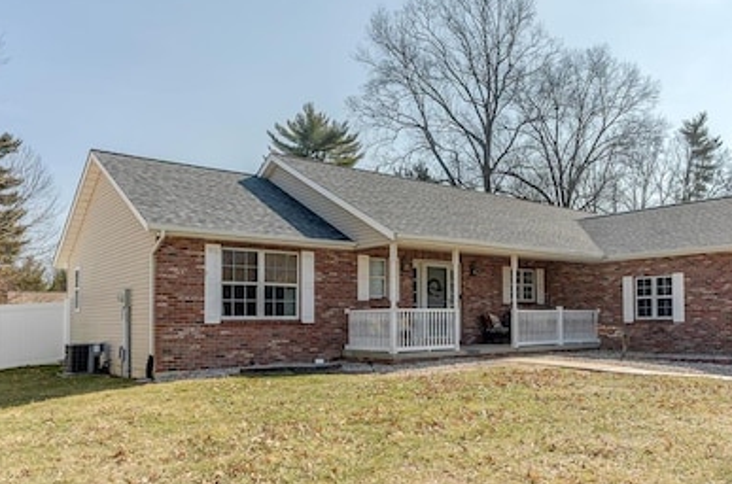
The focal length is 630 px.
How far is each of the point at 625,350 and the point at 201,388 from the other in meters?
10.7

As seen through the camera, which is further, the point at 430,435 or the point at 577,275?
the point at 577,275

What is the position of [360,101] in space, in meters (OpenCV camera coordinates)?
(-0.21, -8.09, 36.36)

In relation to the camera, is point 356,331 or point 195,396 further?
point 356,331

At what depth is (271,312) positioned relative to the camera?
1351 centimetres

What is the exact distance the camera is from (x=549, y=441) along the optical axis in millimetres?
6617

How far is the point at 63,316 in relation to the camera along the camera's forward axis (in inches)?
692

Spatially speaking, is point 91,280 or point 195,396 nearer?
point 195,396

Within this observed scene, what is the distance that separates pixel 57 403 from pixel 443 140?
2839 centimetres

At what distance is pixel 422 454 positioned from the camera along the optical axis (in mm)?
6256

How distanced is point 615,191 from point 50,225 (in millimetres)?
29274

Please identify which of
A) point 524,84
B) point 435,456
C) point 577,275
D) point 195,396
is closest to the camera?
point 435,456

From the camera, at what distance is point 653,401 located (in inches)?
342

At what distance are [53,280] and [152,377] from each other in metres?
23.1

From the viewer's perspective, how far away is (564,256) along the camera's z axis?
52.8 ft

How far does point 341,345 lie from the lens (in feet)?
46.7

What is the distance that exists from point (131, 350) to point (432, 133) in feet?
84.0

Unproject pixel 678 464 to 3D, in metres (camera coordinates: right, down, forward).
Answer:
(3.02, 2.15, 5.72)

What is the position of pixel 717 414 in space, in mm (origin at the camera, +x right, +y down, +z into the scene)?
(4654, 2289, 7786)

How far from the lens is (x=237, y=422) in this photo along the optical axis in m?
7.92

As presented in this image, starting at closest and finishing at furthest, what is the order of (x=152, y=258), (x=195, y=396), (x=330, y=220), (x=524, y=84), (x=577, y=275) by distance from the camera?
(x=195, y=396), (x=152, y=258), (x=330, y=220), (x=577, y=275), (x=524, y=84)

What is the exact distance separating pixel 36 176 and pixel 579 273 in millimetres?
23829

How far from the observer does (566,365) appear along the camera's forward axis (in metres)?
12.6
